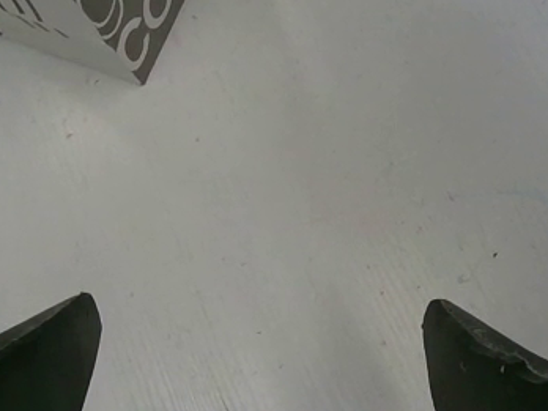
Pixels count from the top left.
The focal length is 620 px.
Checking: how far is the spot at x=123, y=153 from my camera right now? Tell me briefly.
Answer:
About 329 millimeters from the camera.
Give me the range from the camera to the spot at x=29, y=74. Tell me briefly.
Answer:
350 millimeters from the camera.
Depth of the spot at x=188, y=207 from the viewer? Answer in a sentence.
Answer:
The camera is 317 millimeters from the spot at x=188, y=207.
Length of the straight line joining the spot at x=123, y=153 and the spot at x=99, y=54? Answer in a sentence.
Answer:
It's about 51 millimeters.
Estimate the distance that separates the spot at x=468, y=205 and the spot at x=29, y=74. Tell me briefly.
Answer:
Around 247 millimeters.
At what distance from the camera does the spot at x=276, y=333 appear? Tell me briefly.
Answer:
About 294 millimeters.
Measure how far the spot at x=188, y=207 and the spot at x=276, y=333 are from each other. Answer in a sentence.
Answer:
The distance is about 79 millimeters.
